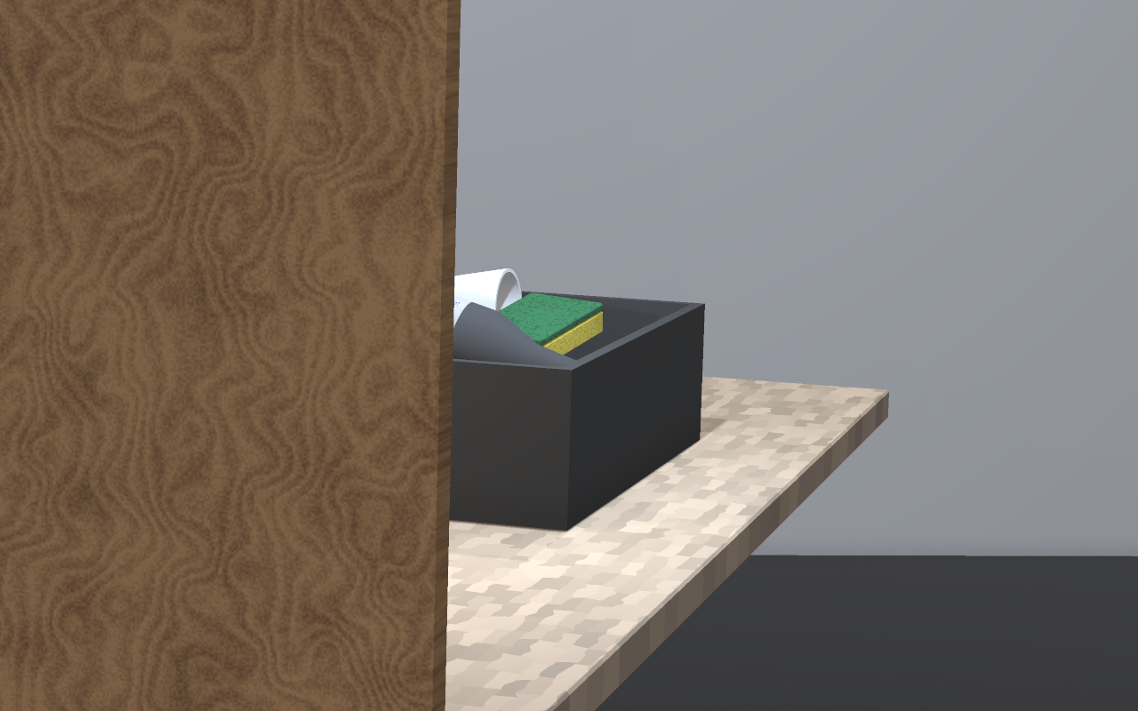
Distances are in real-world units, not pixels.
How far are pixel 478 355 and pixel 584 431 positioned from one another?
0.530ft

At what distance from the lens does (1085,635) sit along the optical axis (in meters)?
4.995

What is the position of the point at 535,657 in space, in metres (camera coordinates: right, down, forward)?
(-0.020, 0.184, 1.689)

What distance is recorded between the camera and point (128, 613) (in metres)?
1.366

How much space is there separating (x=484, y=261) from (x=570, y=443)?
3391 mm

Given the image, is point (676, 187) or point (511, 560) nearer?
point (511, 560)

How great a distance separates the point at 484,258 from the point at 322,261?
13.451ft

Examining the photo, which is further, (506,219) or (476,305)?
(506,219)

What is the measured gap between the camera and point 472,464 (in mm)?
2055

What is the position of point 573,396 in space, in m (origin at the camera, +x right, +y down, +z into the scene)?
(0.003, 0.030, 2.030)

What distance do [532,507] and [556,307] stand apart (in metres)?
0.325

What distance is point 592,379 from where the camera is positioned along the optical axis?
207.7 cm

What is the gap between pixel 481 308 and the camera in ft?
7.251

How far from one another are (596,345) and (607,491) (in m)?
0.306

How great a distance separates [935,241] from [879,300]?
16.2 centimetres

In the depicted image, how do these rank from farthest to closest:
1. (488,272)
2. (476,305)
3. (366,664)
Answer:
(488,272) > (476,305) > (366,664)

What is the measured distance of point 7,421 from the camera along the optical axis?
1369 mm

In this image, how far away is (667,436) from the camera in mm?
2307

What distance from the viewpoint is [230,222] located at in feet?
4.337

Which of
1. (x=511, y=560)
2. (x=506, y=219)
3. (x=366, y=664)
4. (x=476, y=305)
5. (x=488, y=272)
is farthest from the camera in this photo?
(x=506, y=219)

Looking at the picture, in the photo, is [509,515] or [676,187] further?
[676,187]

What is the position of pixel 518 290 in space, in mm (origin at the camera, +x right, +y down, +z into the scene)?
(-44, -57, 2405)

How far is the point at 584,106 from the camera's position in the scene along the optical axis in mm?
5384
